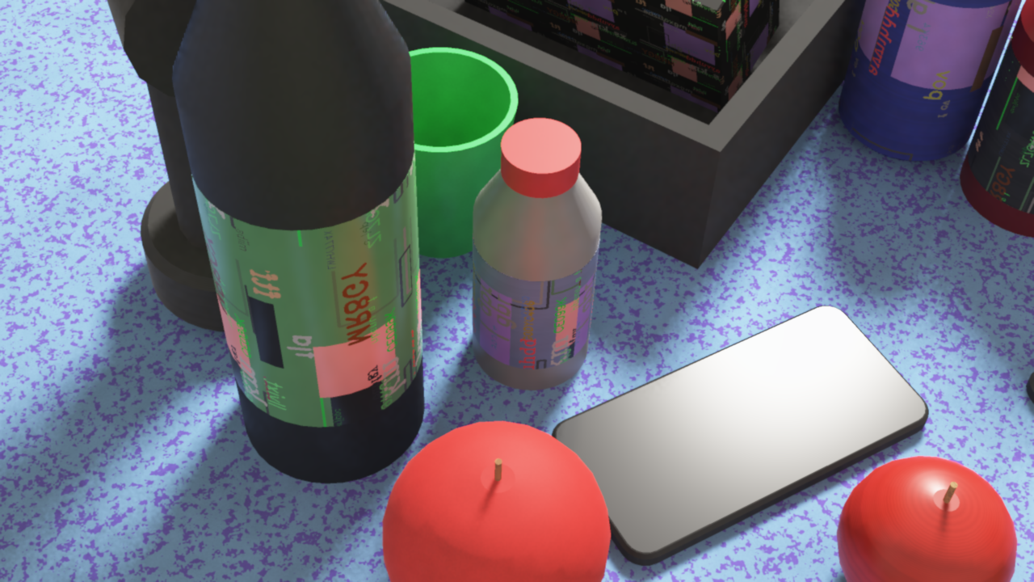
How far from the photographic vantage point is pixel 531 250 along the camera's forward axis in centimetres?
52.8

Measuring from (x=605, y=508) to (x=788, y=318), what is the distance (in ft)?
0.548

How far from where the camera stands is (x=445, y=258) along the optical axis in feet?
2.102

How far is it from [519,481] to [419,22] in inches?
10.09

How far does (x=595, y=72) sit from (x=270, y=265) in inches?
12.24

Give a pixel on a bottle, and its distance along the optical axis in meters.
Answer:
[535,259], 0.529 meters

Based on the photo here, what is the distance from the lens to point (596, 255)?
553 millimetres

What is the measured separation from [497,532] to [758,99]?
24.5cm

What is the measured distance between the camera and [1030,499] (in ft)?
1.849

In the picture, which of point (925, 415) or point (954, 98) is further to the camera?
point (954, 98)

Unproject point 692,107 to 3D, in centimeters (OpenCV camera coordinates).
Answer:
(9.0, -9.4, 70.9)

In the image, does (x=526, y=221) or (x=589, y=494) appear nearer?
(x=589, y=494)

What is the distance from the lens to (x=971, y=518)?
48.9 cm

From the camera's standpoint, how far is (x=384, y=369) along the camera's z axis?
51.8cm

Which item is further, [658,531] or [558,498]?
[658,531]

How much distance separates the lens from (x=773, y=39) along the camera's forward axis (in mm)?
747

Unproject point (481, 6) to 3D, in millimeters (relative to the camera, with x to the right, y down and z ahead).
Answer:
(-19, -155, 753)

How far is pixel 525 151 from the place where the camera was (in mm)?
516
